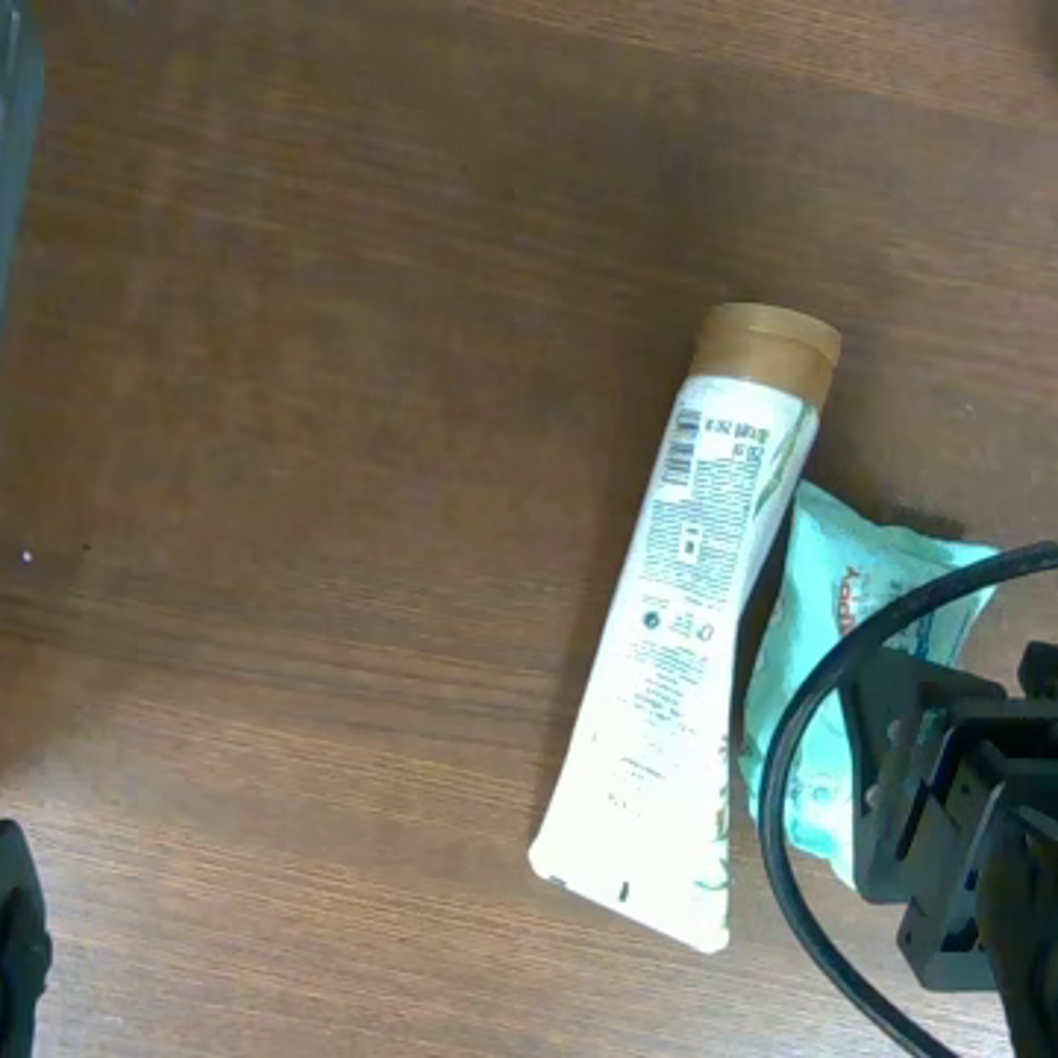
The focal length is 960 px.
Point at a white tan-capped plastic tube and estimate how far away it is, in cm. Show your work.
Location: (636, 827)
Opposite edges: (625, 915), (739, 306)
Size in pixels = √((739 - 625)² + (915 - 306)²) = 620 px
Actual size ≈ 21.1 cm
Depth = focal length · actual size / size in pixels = 960 · 21.1 / 620 = 32.7 cm
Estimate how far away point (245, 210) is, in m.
0.355
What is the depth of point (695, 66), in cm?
36.0
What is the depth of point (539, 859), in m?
0.347
